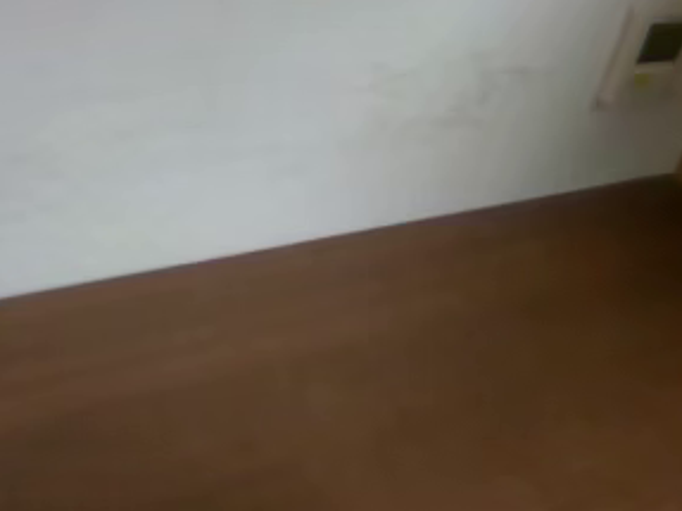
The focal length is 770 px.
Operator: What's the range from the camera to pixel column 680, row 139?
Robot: 44.1 inches
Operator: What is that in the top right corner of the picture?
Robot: A pale fixture with a dark square
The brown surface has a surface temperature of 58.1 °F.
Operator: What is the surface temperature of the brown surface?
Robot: 58.1 °F
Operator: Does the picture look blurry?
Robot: Yes, the whole picture looks blurry.
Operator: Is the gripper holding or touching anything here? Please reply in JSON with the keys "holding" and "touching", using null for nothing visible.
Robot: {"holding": null, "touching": null}
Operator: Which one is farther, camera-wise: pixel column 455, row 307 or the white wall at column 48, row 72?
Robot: Pixel column 455, row 307
